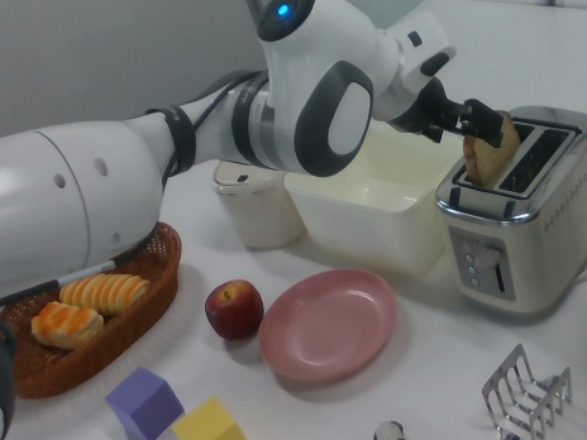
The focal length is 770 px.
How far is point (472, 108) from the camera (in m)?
0.869
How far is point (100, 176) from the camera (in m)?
0.544
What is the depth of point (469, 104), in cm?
87.0
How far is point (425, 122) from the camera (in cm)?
86.7
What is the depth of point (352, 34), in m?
0.739
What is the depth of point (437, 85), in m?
0.869
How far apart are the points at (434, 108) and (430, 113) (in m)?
0.007
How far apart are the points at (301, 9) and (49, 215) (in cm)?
29.4
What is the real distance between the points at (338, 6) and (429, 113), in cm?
18.6
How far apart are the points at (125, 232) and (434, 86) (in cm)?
40.2
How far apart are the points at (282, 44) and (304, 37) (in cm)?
2.2
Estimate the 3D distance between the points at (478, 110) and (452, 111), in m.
0.032
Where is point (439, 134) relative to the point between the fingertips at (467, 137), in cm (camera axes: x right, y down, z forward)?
-3.5, -0.4, 2.6
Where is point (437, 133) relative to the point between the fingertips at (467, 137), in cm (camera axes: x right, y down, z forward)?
-3.8, -0.5, 2.1
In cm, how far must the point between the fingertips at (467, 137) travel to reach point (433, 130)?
4.6
